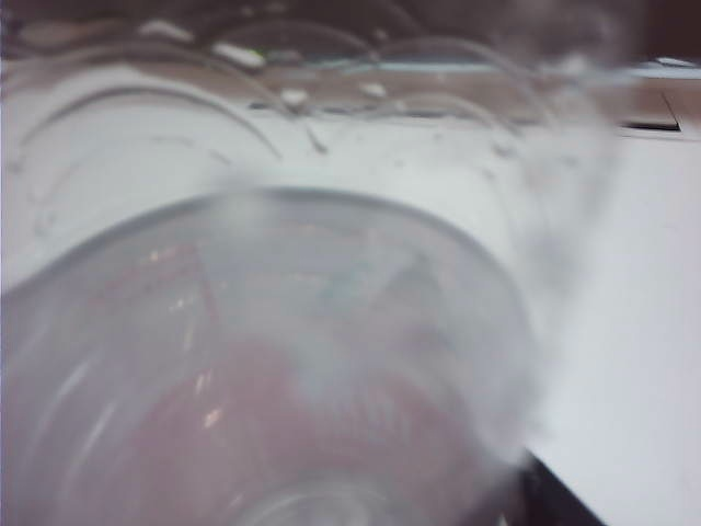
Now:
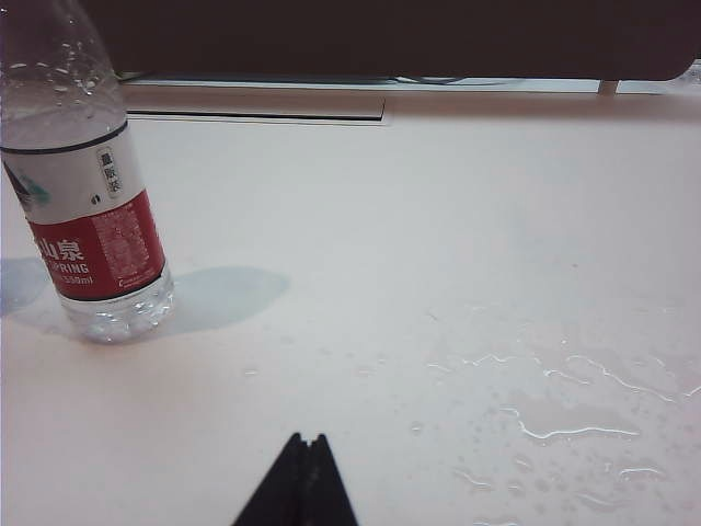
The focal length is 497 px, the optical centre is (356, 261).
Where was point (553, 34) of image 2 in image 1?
out of view
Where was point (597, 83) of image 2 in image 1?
out of view
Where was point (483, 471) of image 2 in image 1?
out of view
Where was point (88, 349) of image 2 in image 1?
out of view
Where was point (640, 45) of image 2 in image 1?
out of view
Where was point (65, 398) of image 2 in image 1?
out of view
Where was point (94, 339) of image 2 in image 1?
out of view
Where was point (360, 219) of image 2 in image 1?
out of view
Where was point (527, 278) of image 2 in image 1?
out of view
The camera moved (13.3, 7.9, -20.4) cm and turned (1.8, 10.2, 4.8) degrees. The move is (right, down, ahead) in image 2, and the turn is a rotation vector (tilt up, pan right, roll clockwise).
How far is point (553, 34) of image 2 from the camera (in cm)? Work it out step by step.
Same point in image 1: out of view, so can't triangulate
Depth by eye ≈ 69.4 cm
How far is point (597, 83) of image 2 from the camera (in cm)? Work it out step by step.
Same point in image 1: out of view, so can't triangulate
Depth by eye ≈ 76.9 cm
